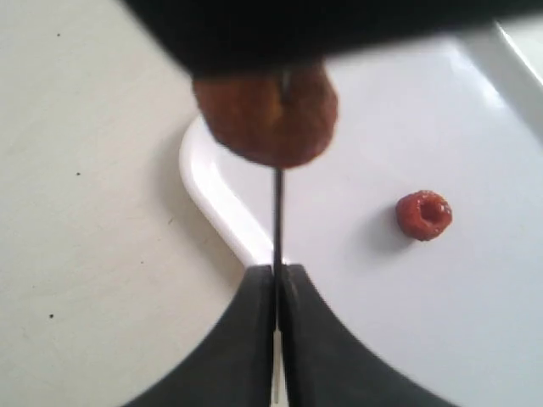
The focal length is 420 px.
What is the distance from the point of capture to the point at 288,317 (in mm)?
88

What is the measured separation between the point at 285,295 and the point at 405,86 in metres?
0.17

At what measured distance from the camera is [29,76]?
20.1cm

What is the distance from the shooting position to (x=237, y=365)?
70 millimetres

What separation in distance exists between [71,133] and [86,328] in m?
0.09

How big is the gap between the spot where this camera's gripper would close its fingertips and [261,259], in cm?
8.3

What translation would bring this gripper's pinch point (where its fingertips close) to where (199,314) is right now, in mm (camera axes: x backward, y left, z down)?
(-80, 35, 30)

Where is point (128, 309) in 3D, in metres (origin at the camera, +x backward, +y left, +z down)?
(-0.194, 0.065, 0.057)

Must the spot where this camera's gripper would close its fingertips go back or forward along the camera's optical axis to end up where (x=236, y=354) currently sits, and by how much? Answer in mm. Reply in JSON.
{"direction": "back", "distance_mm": 46}

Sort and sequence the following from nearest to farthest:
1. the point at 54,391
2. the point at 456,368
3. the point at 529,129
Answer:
the point at 54,391
the point at 456,368
the point at 529,129

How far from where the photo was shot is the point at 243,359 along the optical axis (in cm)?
7.2

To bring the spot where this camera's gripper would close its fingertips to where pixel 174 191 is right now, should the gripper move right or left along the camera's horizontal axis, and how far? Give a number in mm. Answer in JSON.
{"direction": "left", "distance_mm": 49}

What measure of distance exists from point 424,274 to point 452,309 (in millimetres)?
23

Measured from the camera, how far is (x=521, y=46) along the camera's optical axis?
0.25 metres

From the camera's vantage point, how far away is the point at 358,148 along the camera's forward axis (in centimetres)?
22.2

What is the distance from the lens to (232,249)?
0.20 metres

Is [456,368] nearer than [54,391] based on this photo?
No

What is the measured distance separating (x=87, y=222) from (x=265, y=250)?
0.278 ft

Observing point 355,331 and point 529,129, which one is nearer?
point 355,331

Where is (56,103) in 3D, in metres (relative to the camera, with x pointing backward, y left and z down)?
(-0.201, 0.102, -0.039)

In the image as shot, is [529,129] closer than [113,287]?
No

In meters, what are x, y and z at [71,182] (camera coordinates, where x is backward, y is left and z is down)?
(-0.198, 0.093, -0.001)

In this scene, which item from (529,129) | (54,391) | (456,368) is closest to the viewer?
(54,391)

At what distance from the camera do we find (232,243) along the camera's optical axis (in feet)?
0.66

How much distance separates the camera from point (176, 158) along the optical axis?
0.21 m

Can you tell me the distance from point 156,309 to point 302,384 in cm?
14.7

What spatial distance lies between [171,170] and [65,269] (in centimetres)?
6.5
